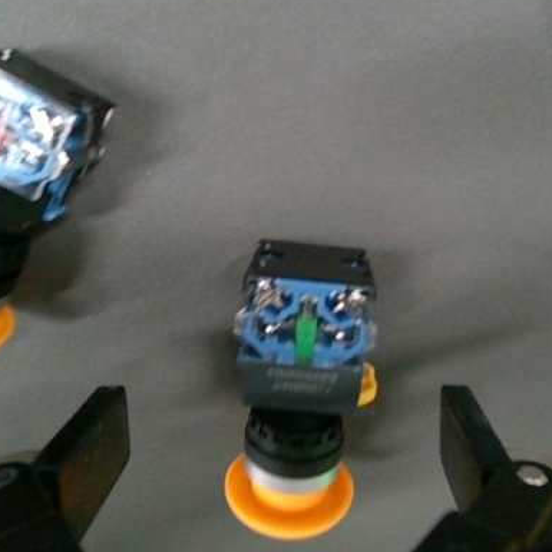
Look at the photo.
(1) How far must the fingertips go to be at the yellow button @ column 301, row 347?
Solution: 2.8cm
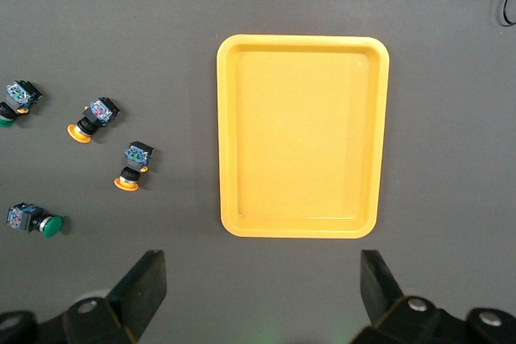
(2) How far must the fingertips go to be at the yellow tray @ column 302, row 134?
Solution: 40.8cm
